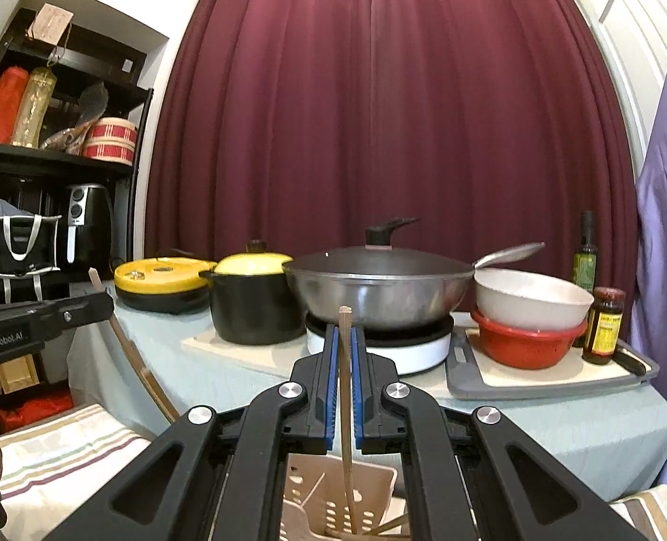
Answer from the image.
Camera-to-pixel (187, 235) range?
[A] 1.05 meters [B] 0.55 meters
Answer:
[A]
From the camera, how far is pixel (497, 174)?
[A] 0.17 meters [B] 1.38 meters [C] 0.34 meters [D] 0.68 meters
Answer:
[D]
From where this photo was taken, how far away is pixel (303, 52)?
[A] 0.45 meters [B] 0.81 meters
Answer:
[B]
